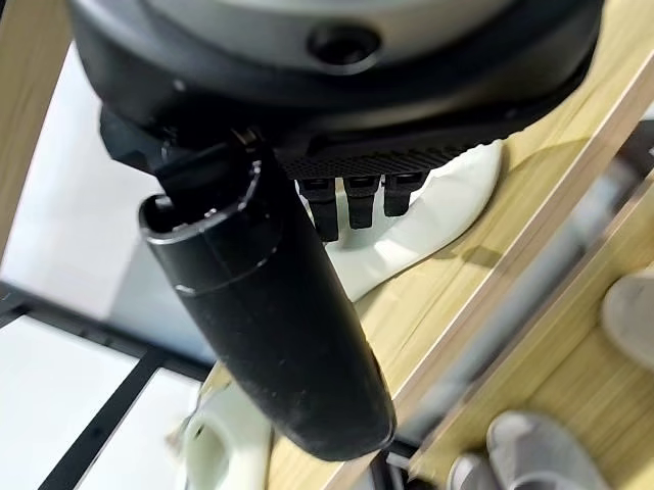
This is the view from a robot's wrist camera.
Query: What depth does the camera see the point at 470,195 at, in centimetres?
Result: About 17.0 cm
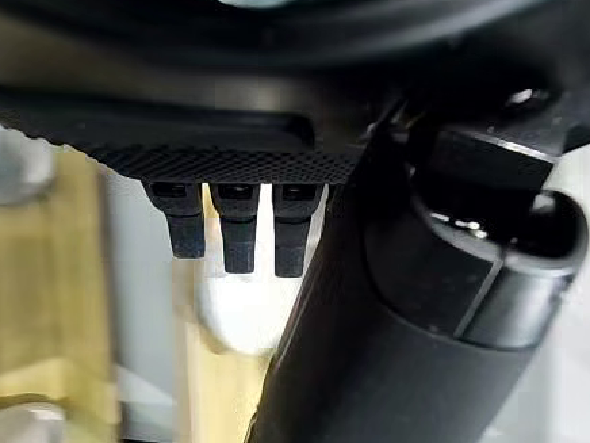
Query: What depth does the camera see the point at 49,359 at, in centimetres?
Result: About 51.9 cm
